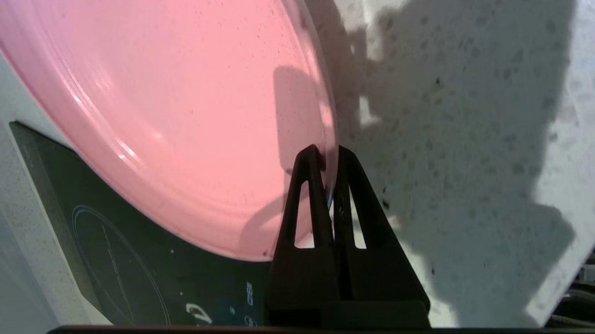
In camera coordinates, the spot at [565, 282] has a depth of 106 millimetres.
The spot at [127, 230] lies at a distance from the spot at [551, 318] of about 334 millimetres.
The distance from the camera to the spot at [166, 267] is 287 millimetres.
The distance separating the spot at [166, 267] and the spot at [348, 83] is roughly 254 millimetres.
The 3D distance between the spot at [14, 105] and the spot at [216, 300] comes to 355 millimetres.
